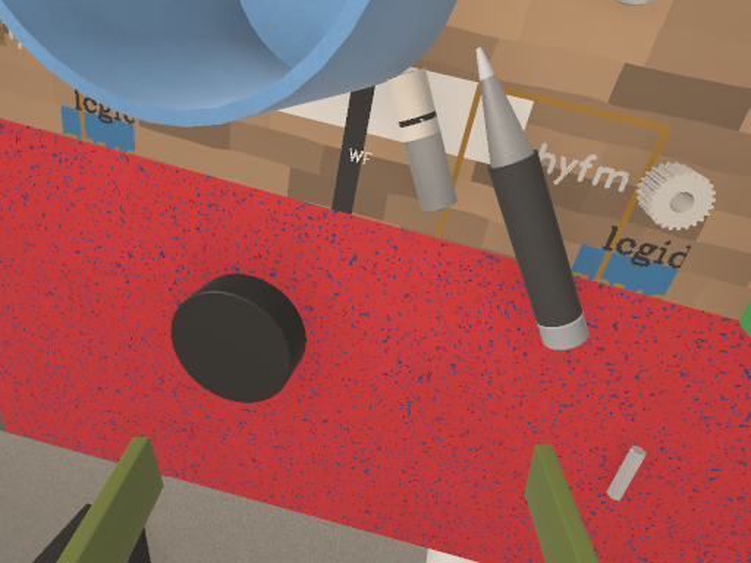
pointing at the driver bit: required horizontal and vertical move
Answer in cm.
right 12.5 and down 7.3

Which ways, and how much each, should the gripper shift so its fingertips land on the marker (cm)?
right 6.4, up 4.9 and forward 6.7

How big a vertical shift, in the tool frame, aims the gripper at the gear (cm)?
up 5.6

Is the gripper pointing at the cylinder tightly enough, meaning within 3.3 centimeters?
no

